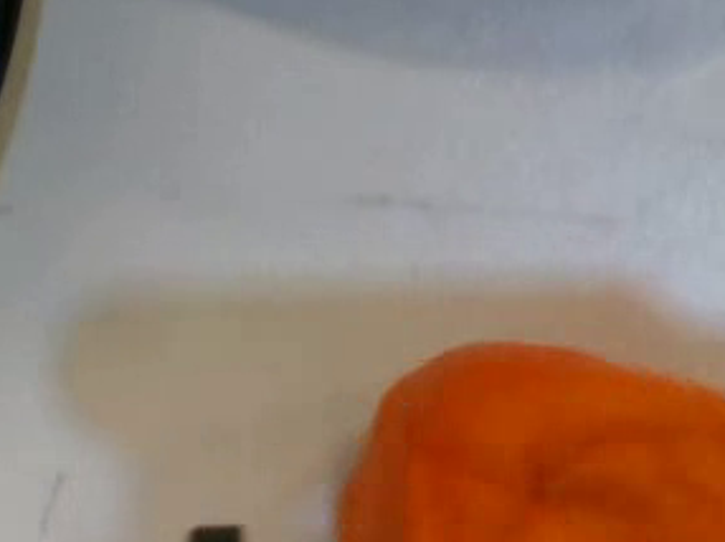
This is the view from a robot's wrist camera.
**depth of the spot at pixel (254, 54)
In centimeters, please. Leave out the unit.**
24.0

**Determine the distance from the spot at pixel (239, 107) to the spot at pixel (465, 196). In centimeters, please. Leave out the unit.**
3.8

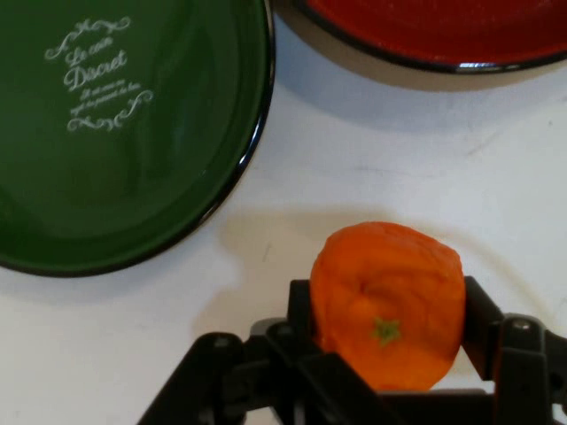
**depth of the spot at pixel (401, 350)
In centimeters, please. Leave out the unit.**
16.2

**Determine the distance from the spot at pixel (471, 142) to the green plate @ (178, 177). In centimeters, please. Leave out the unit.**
15.7

